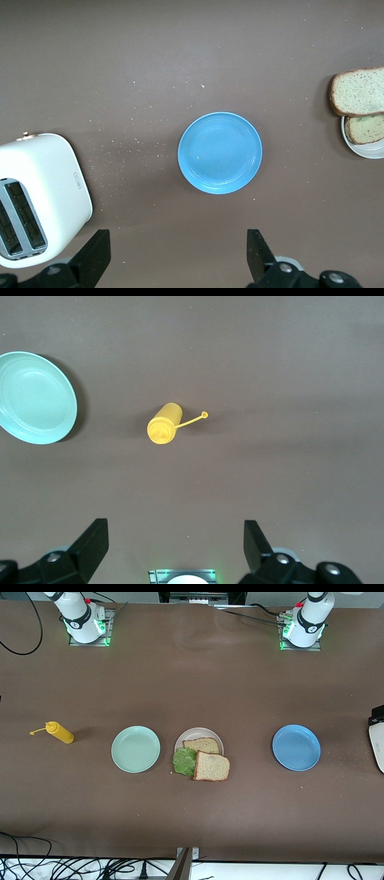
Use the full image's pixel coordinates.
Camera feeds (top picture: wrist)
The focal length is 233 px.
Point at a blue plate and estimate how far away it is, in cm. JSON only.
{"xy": [220, 152], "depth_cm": 56.1}
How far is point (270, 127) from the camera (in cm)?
56.3
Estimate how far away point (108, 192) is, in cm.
56.8
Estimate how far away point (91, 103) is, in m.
0.524
